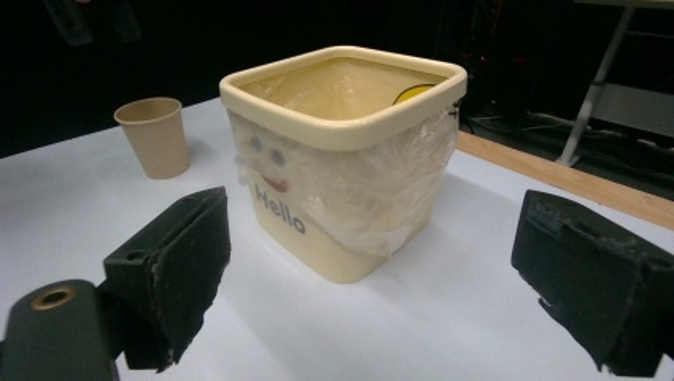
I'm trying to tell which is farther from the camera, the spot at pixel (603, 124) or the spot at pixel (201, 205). The spot at pixel (603, 124).
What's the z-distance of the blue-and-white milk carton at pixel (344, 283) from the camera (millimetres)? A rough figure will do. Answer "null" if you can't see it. null
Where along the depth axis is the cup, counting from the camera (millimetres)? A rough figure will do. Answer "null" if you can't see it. ~389 millimetres.
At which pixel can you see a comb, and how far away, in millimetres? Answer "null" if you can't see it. null
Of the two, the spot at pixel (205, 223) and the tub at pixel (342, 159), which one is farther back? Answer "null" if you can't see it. The tub at pixel (342, 159).
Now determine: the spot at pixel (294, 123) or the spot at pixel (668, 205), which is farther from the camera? The spot at pixel (668, 205).
